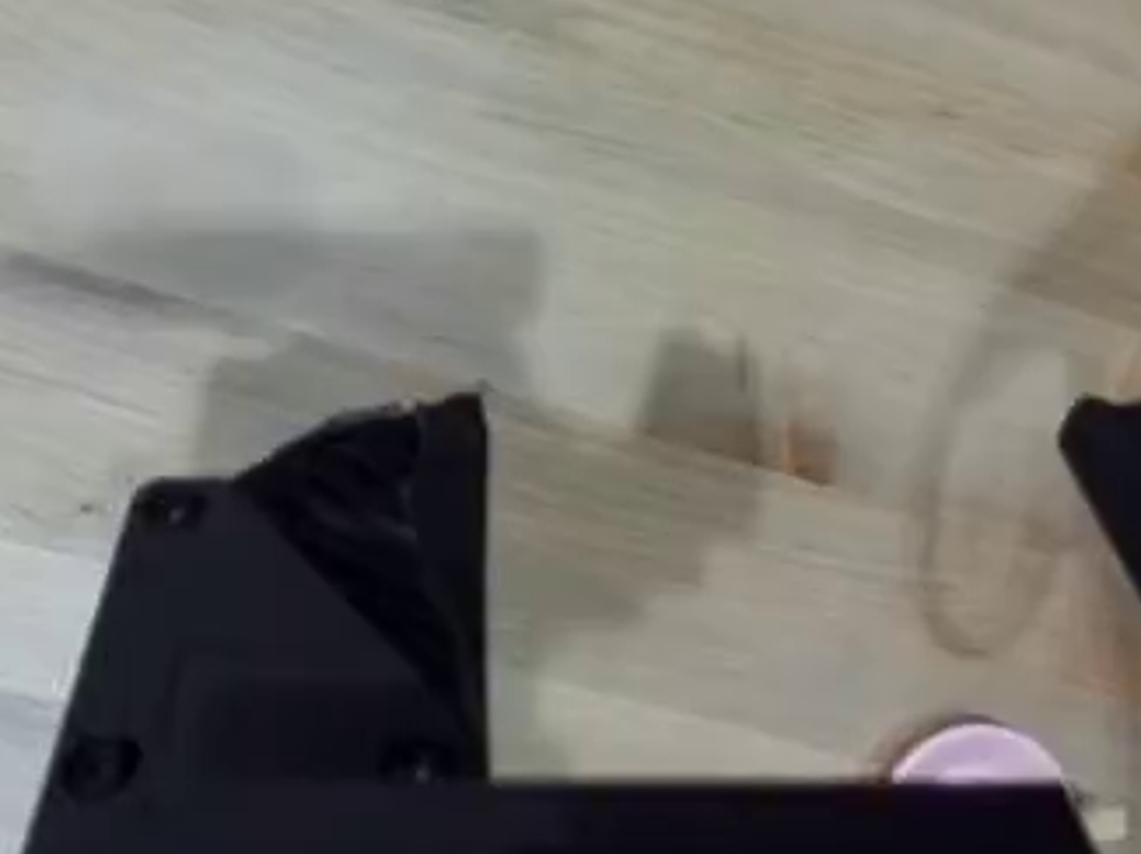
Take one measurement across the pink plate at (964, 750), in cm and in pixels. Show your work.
Actual size ≈ 5.7 cm
Edge pixels: (901, 754), (1051, 754)
Size in the image = 1051 - 901 = 150 px
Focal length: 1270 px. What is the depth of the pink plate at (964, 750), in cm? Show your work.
Distance = focal length × actual size / size in the image = 1270 × 5.7 / 150 = 48.3 cm
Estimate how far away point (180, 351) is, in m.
0.430
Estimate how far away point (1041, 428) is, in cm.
48.1
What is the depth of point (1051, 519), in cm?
48.1
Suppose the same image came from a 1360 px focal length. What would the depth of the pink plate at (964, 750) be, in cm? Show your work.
Distance = focal length × actual size / size in the image = 1360 × 5.7 / 150 = 51.7 cm
